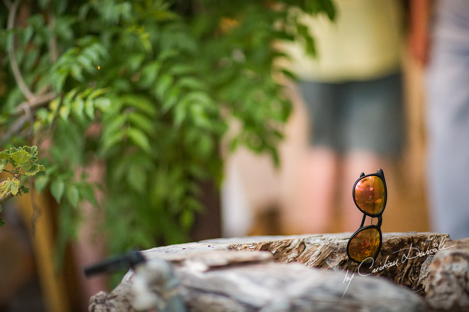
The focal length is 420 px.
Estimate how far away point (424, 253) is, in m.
0.646
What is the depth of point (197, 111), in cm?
84.6
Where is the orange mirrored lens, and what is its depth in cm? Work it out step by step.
Position in the image: (370, 194)
Opposite edges: (368, 176), (371, 213)
Size in the image = sqrt((371 - 368)^2 + (213 - 176)^2) = 37 px
Real size ≈ 5.5 cm
Depth = focal length * real size / size in the image = 420 * 5.5 / 37 = 62.4 cm
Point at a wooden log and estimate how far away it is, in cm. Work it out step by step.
Position in the image: (335, 255)
Opposite edges: (147, 250), (431, 258)
Size in the image = sqrt((431 - 147)^2 + (258 - 250)^2) = 284 px
Real size ≈ 43.9 cm
Depth = focal length * real size / size in the image = 420 * 43.9 / 284 = 64.9 cm
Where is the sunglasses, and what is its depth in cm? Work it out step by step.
Position in the image: (371, 208)
Opposite edges: (362, 262), (378, 170)
Size in the image = sqrt((378 - 362)^2 + (262 - 170)^2) = 93 px
Real size ≈ 13.9 cm
Depth = focal length * real size / size in the image = 420 * 13.9 / 93 = 62.8 cm
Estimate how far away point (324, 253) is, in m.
0.636
